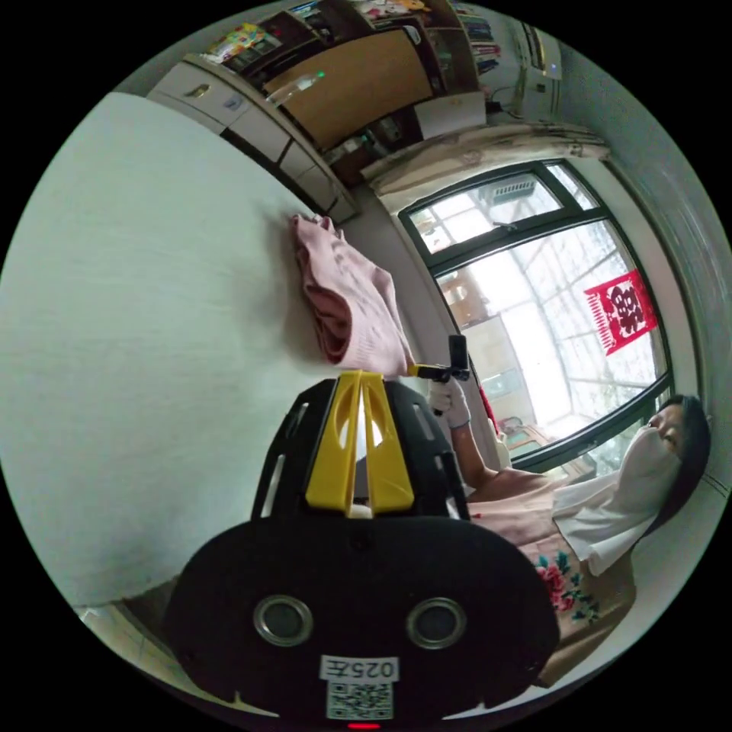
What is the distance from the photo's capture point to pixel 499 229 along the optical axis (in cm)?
98.8

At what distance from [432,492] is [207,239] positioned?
0.787ft

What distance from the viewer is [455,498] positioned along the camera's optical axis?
61mm

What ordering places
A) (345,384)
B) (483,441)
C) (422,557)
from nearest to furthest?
1. (422,557)
2. (345,384)
3. (483,441)

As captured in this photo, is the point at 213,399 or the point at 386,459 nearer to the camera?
the point at 386,459

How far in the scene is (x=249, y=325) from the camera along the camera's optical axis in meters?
0.162

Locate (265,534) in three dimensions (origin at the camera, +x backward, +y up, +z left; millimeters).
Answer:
(-44, -43, 28)

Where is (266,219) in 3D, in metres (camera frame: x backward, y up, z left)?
(-0.226, 0.210, 0.140)

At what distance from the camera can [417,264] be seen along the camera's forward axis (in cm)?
92.0

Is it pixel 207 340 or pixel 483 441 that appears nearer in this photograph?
pixel 207 340

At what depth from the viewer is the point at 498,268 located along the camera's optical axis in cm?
108.7

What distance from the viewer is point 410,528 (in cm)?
4.7

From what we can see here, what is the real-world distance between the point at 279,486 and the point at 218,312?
5.52 inches

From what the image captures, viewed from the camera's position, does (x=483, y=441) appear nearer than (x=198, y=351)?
No

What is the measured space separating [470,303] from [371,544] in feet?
4.471

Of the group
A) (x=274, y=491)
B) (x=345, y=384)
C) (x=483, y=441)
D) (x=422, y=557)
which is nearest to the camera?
(x=422, y=557)

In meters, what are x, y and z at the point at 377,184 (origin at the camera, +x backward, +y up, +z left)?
(-0.874, 1.010, -0.042)

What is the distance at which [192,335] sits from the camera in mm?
111

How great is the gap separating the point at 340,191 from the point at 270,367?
44.28 inches

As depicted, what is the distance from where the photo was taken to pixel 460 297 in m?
1.184

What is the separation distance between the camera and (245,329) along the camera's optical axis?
0.157 meters

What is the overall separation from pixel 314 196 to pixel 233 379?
1.138 m
